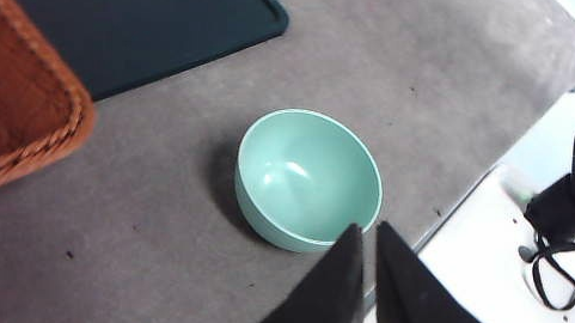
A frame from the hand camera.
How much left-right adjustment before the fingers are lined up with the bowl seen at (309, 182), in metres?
left 0.054 metres
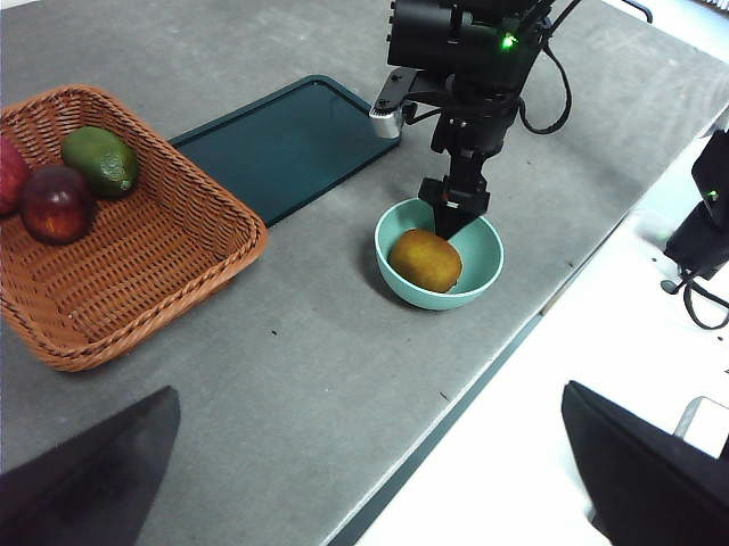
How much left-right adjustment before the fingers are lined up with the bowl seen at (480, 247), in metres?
right 0.103 metres
